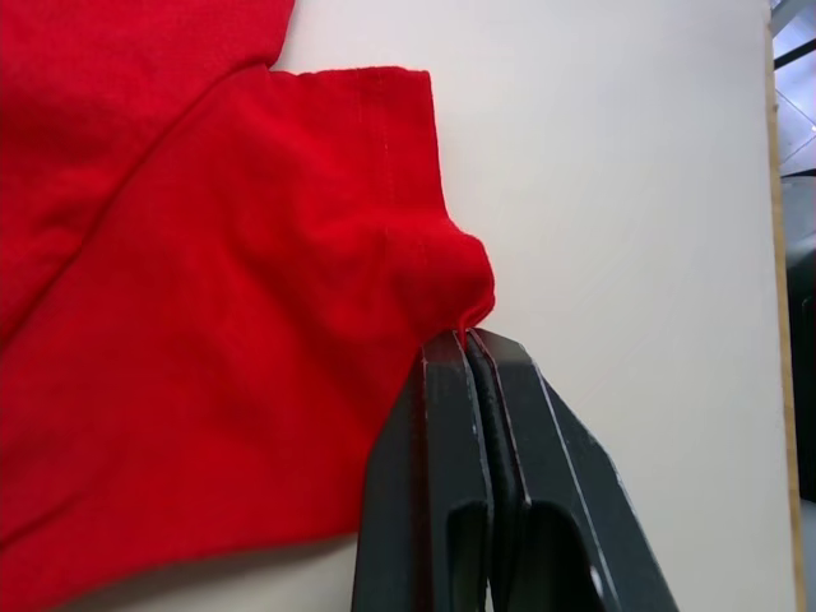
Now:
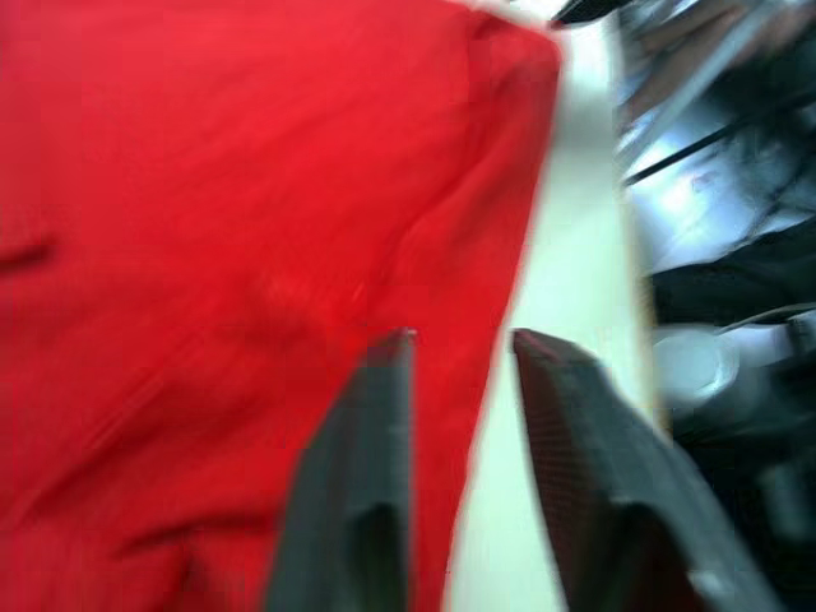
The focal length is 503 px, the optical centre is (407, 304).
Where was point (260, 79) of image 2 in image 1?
out of view
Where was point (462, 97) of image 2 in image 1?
out of view
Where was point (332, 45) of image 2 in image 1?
out of view
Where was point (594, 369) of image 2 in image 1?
on the gripper
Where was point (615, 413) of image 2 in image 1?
on the gripper
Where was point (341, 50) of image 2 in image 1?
out of view
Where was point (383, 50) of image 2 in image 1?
out of view
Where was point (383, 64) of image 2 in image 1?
out of view
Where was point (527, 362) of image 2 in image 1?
on the gripper
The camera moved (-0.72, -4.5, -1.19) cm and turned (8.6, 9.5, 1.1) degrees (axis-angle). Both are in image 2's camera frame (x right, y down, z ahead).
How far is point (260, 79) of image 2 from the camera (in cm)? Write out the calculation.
Match in image 1: out of view, so can't triangulate
Depth by eye ≈ 23.7 cm
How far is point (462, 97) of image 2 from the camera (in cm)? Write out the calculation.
Match in image 1: out of view, so can't triangulate
Depth by eye ≈ 26.8 cm
